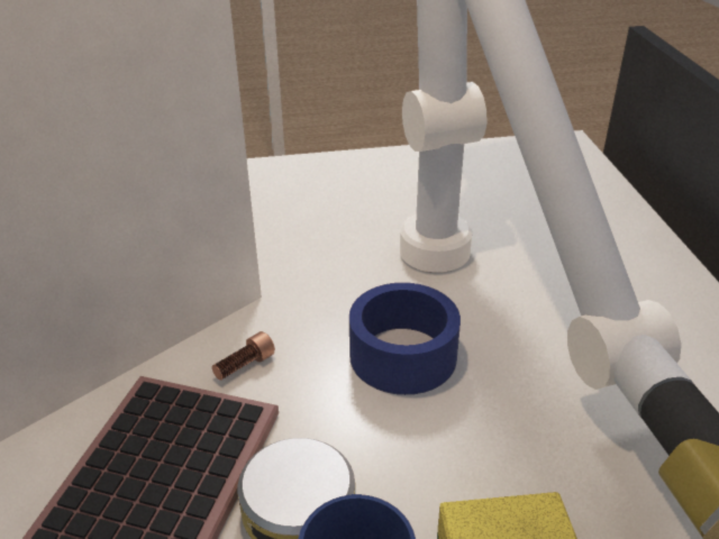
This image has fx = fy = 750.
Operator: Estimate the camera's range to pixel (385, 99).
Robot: 105.0 inches
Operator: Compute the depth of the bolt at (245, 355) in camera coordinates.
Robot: 26.5 inches
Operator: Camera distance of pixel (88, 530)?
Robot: 20.9 inches
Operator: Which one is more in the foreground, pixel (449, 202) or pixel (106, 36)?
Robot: pixel (106, 36)
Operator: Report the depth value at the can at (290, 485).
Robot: 21.2 inches
